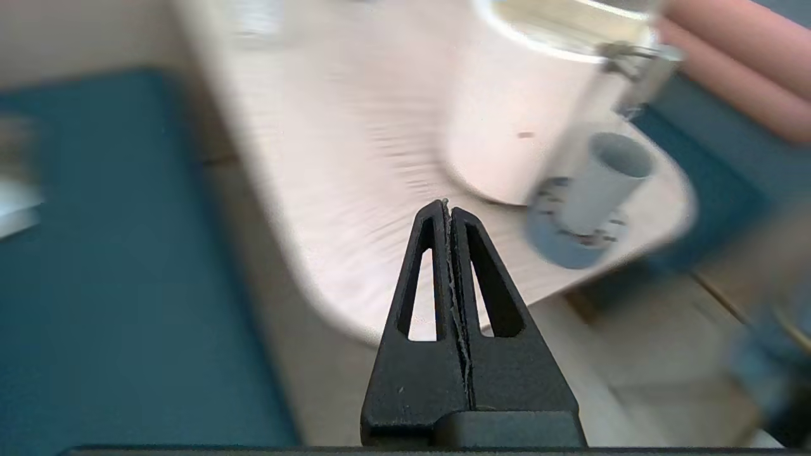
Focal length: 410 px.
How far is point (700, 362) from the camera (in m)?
1.29
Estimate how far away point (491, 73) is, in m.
0.49
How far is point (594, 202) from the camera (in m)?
0.50
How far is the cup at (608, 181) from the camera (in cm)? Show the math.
Physical size: about 13.0 cm
Edge pixels: (584, 235), (628, 138)
Apparent size = sqrt((628 - 584)^2 + (235 - 138)^2) = 107 px
Distance = focal length * physical size / apparent size = 410 * 13.0 / 107 = 49.8 cm
